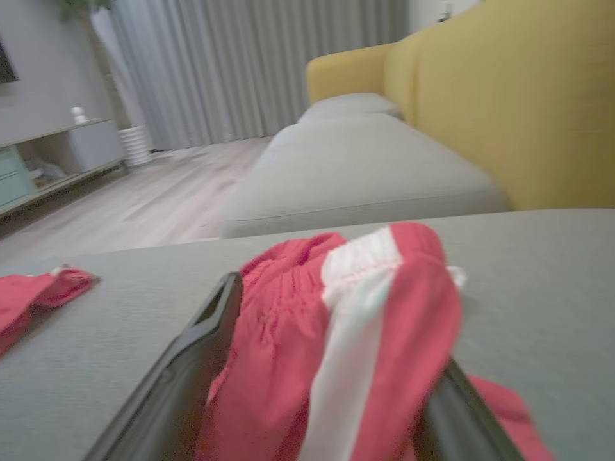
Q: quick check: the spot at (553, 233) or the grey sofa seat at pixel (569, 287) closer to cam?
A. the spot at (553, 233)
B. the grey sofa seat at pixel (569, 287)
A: B
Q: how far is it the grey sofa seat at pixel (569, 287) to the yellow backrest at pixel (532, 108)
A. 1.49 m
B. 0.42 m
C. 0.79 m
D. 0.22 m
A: B
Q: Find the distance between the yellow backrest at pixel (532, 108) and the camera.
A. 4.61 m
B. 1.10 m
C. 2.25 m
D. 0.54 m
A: D
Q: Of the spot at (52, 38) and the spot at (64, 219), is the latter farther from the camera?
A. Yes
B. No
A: B
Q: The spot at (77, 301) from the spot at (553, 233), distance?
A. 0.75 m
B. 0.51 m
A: B
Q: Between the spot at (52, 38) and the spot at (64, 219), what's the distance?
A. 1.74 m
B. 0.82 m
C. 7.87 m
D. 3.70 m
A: A
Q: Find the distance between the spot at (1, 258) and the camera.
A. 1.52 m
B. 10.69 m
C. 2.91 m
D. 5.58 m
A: A
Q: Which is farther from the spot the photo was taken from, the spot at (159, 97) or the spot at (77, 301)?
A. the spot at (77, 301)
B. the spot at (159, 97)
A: B
